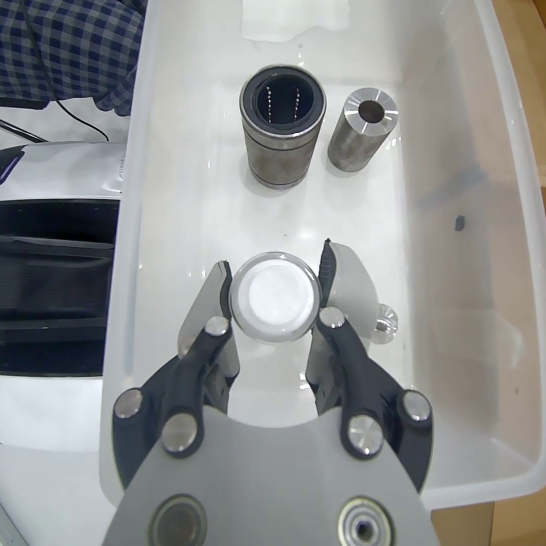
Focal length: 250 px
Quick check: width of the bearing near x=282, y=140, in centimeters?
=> 4.6cm
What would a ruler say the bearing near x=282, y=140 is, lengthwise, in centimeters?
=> 8.0cm
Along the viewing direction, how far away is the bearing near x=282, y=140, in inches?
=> 5.6in
